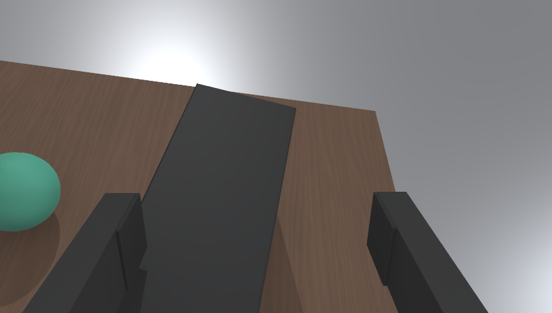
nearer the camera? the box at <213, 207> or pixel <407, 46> box at <213, 207>
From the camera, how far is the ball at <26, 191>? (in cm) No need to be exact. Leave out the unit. 19
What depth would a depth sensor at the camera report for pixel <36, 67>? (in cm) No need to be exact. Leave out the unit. 29
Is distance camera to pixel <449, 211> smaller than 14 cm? No
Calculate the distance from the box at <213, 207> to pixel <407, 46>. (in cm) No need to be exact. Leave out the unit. 33
